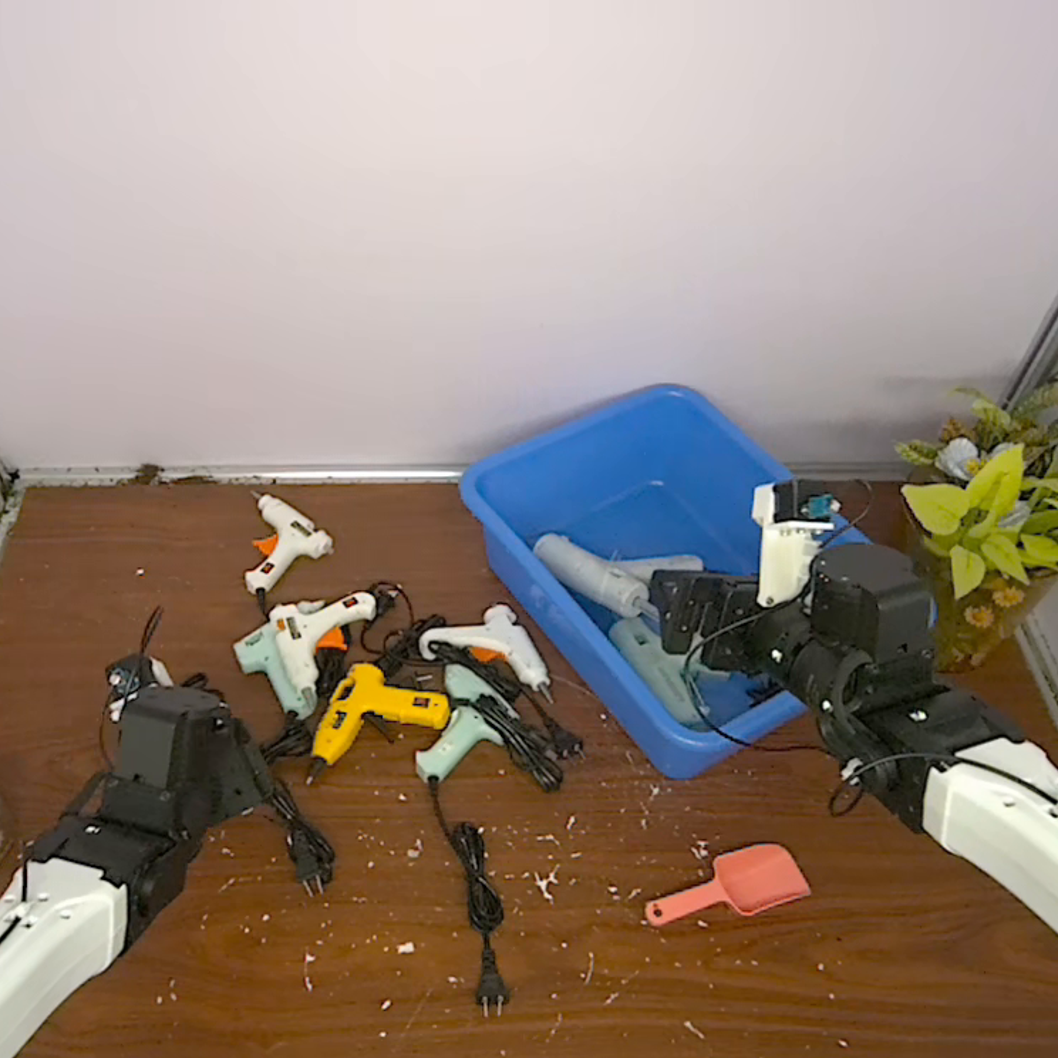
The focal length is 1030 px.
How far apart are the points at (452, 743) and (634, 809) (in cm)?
18.1
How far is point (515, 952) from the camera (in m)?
0.88
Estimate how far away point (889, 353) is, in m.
1.14
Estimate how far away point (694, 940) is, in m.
0.89
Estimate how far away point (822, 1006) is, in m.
0.85
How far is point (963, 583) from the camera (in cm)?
84.7
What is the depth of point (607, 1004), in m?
0.85
